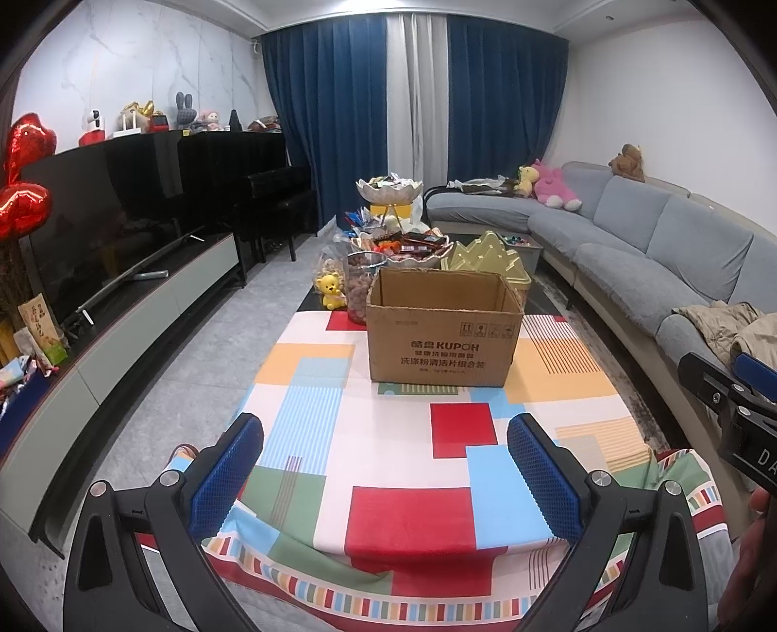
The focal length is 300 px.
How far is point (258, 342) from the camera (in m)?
1.333
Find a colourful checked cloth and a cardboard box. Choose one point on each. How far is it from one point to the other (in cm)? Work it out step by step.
Colourful checked cloth: pixel (384, 503), depth ≈ 32.5 cm
Cardboard box: pixel (441, 327), depth ≈ 42.9 cm
Gap across the image ≈ 23.1 cm
Depth gap = 42.9 − 32.5 = 10.4 cm
Distance = √(gap across the image² + depth gap²) = √(23.1² + 10.4²) = 25.3 cm
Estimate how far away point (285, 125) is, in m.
2.308
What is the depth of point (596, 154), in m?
1.866
